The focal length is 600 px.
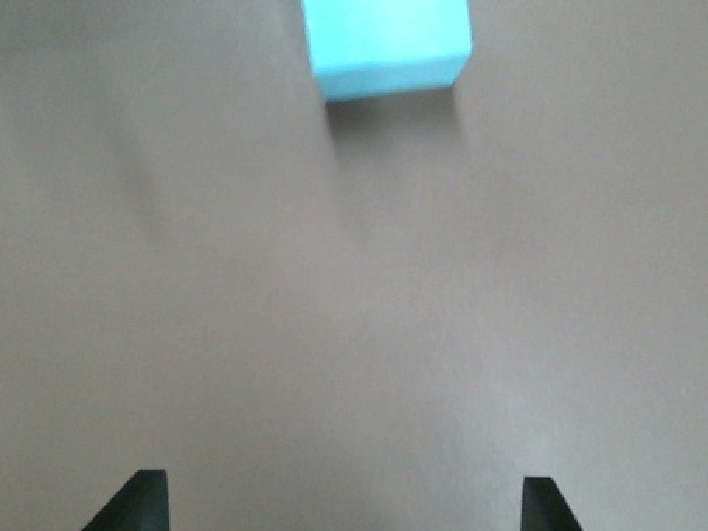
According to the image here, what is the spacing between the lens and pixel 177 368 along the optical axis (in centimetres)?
30.2

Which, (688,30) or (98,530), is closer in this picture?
(98,530)

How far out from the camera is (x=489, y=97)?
0.284 metres

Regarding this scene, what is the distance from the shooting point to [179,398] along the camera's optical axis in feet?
0.997

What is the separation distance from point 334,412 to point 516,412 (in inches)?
3.63

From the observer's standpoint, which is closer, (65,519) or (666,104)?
(666,104)

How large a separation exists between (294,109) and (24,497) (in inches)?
9.45

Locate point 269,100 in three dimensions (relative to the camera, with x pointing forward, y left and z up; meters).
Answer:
(0.287, 0.039, 0.078)

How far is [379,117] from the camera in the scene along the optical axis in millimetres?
286

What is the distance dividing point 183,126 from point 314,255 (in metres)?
0.086

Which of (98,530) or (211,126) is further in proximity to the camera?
(211,126)

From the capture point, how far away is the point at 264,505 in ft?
1.016

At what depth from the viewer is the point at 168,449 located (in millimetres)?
307

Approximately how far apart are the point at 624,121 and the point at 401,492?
216 mm

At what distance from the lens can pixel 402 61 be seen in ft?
0.747

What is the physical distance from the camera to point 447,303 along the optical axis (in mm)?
295

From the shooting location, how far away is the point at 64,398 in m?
0.306

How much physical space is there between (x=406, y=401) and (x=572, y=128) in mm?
156

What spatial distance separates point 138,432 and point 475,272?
18.7 centimetres

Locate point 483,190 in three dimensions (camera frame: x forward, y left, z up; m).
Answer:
(0.289, -0.063, 0.036)

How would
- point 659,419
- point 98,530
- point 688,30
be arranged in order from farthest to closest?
point 659,419
point 688,30
point 98,530

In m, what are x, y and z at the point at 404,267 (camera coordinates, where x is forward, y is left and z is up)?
(0.294, -0.025, -0.001)

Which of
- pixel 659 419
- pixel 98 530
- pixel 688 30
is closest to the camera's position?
pixel 98 530
